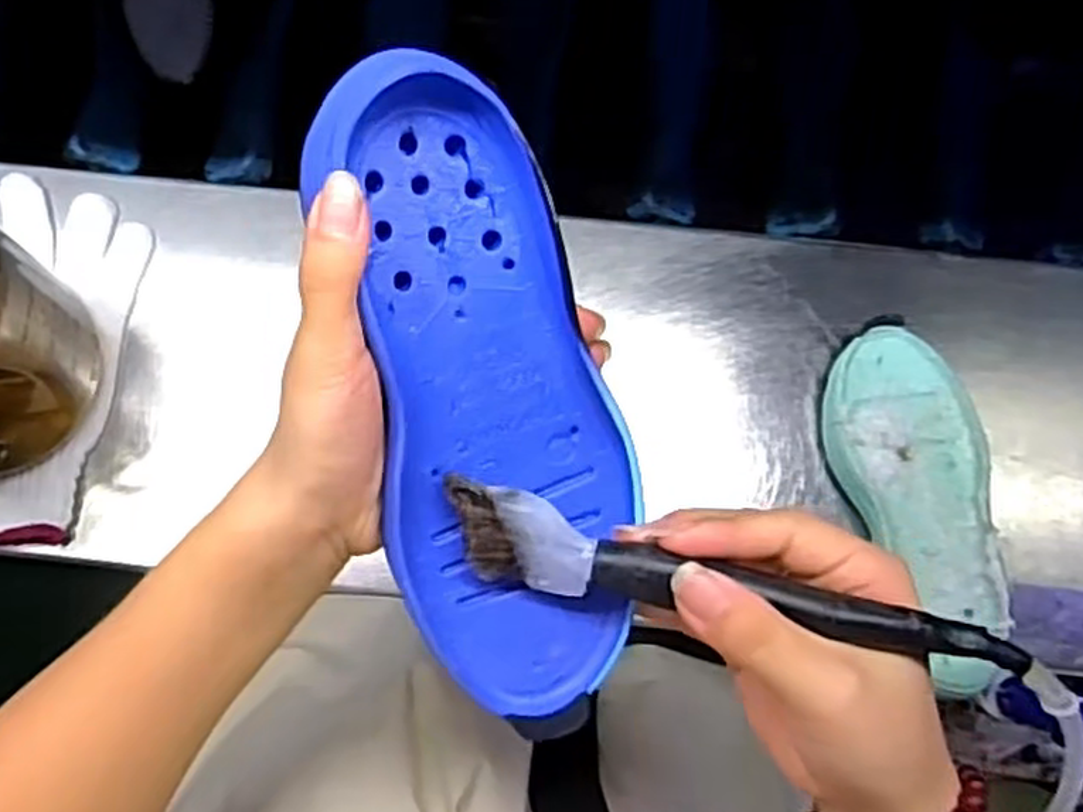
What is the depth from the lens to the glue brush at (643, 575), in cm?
30.1
